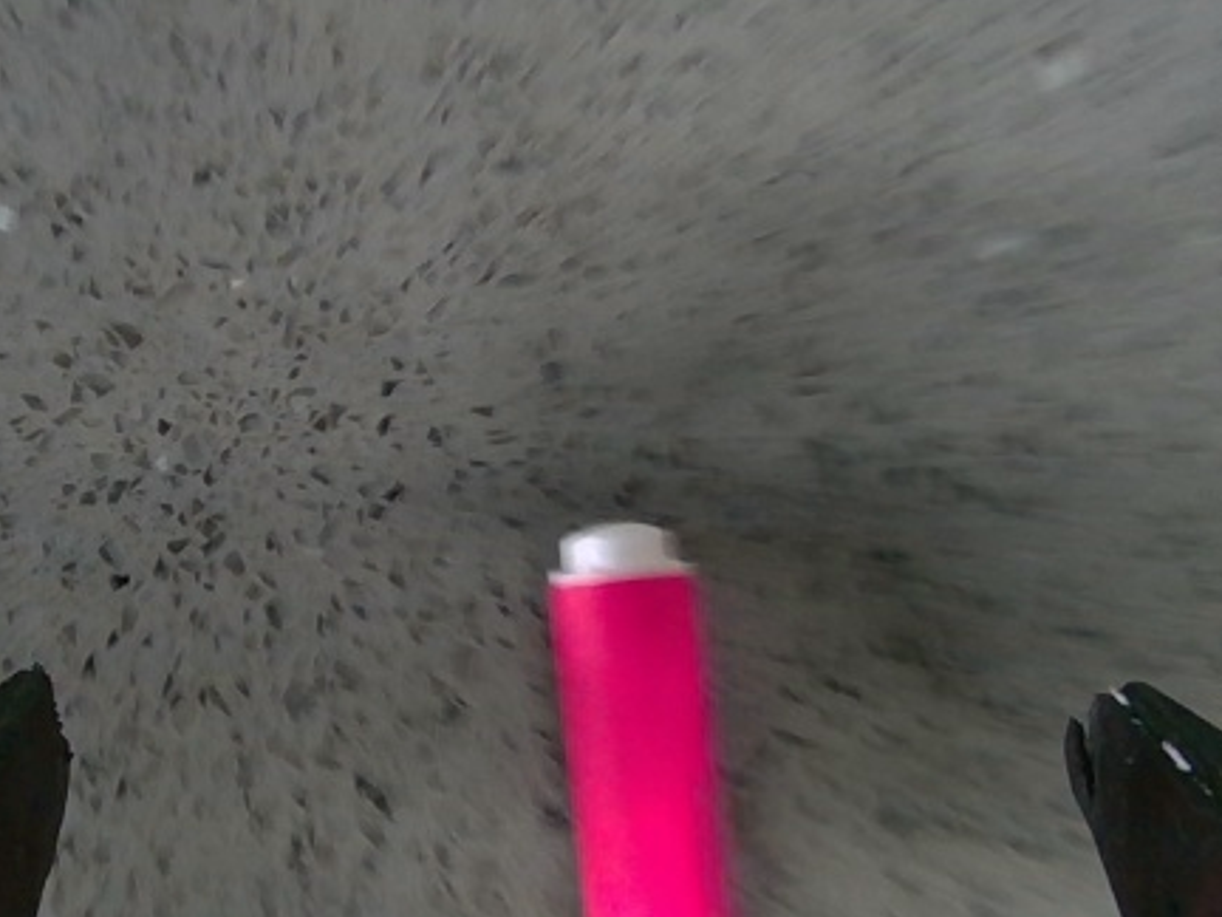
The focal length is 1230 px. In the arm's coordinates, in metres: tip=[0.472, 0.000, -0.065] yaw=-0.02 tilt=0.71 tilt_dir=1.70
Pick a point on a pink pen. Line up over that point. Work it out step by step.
Pink pen: at (637, 706)
Where the gripper would land: (562, 717)
Gap right in the picture ≈ 0.008 m
Gap up in the picture ≈ 0.001 m
Picture right, in the arm's axes = (cos(yaw), sin(yaw)) = (cos(-0.02), sin(-0.02)) = (1.000, -0.020)
Picture up, in the arm's axes = (-sin(yaw), cos(yaw)) = (0.020, 1.000)
Move = gap right × picture right + gap up × picture up = 0.008 × (1.000, -0.020) + 0.001 × (0.020, 1.000) = (0.008, 0.001) m
Goal = tip + move = (0.472, 0.000) + (0.008, 0.001) = (0.480, 0.001) m
Length of the move = √(0.008² + 0.001²) = 0.008 m
Already lined up (within 0.02 m)? 0.008 < 0.02, so yes
